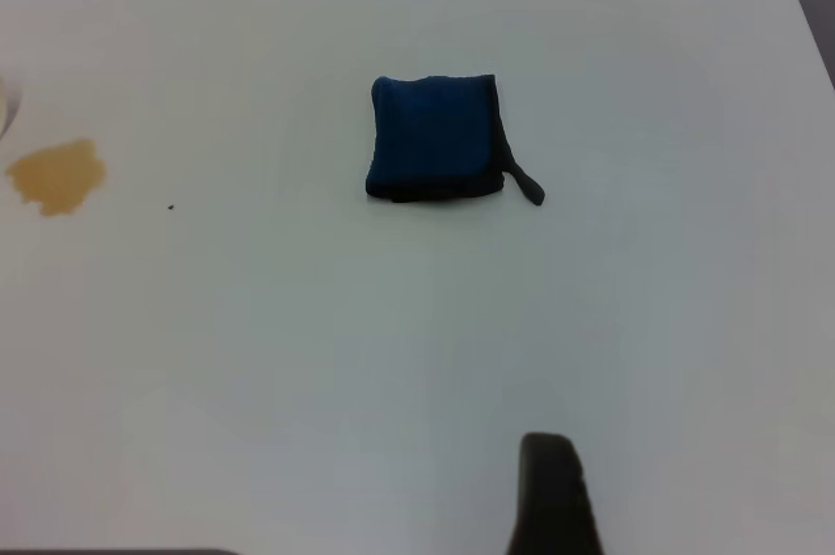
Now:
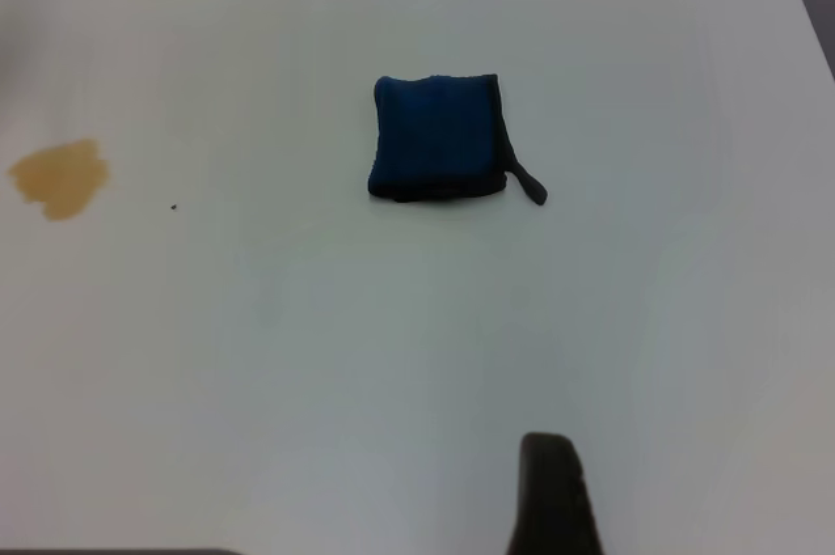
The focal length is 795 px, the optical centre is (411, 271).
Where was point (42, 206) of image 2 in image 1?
[39, 205]
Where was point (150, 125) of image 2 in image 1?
[147, 124]
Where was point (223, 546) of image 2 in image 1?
[219, 546]
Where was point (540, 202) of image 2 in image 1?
[538, 202]
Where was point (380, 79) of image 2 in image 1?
[378, 79]
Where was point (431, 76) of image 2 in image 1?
[429, 77]
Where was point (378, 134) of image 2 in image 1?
[375, 134]
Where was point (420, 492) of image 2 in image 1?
[416, 492]
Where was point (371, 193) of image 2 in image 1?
[368, 193]
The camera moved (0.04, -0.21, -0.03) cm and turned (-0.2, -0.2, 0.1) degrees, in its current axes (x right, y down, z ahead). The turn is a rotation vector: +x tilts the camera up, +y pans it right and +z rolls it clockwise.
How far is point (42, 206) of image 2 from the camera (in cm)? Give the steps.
Same point in image 1: (39, 205)
Lens distortion: small
Corrected for the turn = (39, 205) rotated by (0.2, 0.2, -0.1) degrees = (42, 203)
Shift in y = 203 − 206 = -3 px, too small to triangulate
Depth ≈ 58.7 cm
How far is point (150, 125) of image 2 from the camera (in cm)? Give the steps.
Same point in image 1: (147, 124)
Lens distortion: small
Corrected for the turn = (147, 124) rotated by (0.2, 0.2, -0.1) degrees = (150, 122)
Shift in y = 122 − 125 = -3 px, too small to triangulate
Depth ≈ 62.8 cm
